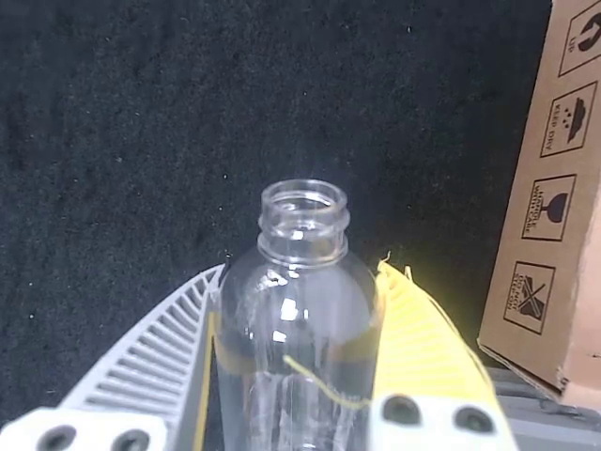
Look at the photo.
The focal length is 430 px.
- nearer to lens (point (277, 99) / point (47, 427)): point (47, 427)
